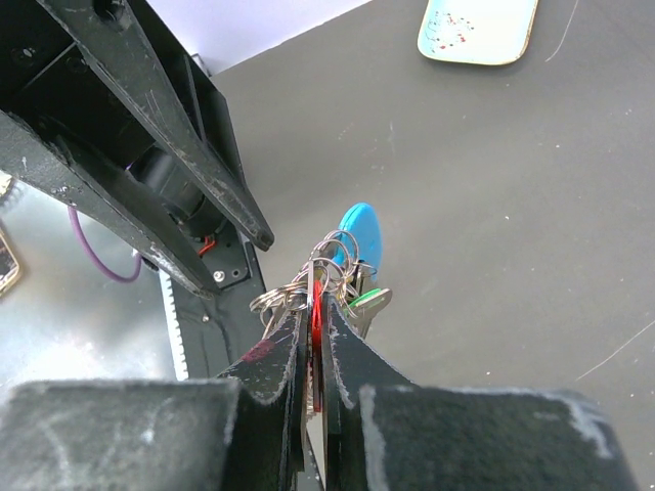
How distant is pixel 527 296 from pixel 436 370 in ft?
0.396

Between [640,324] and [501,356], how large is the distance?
130 millimetres

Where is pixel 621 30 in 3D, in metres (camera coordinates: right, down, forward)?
(0.361, -0.268, 0.487)

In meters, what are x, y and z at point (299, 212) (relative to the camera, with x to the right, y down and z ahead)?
(-0.035, -0.046, 0.506)

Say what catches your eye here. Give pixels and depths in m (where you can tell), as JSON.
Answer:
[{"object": "green key", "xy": [369, 300]}, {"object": "red key", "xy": [317, 307], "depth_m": 0.128}]

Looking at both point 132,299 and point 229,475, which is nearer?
point 229,475

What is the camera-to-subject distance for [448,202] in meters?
0.463

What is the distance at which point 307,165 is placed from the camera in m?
0.528

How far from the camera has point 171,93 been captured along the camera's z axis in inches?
4.64

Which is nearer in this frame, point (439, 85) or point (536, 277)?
point (536, 277)

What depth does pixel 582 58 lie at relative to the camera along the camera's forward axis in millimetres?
486

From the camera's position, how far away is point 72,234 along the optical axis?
57.3 centimetres

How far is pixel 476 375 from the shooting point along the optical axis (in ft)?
1.290

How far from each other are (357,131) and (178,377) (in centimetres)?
37.6

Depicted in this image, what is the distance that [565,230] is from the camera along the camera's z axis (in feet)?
1.382

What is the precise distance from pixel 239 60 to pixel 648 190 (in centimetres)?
60.8

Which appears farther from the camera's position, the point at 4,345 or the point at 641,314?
the point at 4,345

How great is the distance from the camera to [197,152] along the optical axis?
0.122 metres
